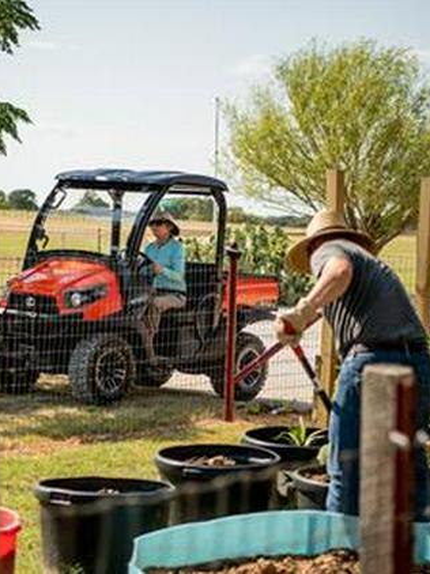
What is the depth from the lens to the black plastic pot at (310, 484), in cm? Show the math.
Edge pixels: (309, 465), (309, 509)
Actual span across the line of sight ≈ 21.0 cm
Span in the image = 509 − 465 = 44 px
Focal length ≈ 1170 px
Distance from the camera = focal length × actual span / span in the image = 1170 × 21.0 / 44 = 558.4 cm
